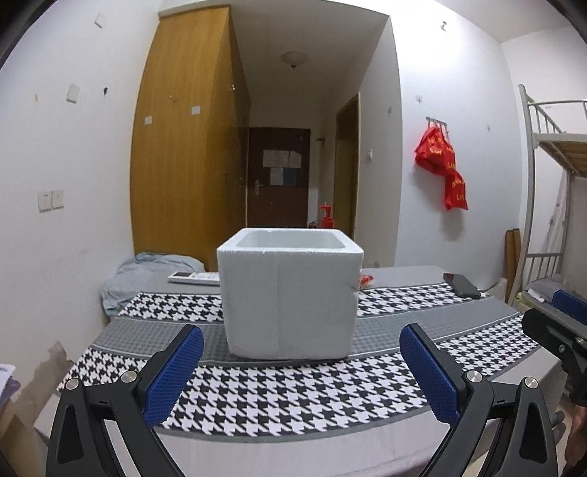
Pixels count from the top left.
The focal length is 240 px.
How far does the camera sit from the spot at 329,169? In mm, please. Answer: 3250 millimetres
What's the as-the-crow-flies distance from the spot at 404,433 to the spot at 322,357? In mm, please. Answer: 162 millimetres
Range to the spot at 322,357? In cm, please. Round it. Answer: 30 centimetres
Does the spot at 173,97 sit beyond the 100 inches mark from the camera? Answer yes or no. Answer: no
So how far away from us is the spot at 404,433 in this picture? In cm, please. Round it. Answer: 17 centimetres
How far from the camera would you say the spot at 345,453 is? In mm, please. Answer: 155 millimetres
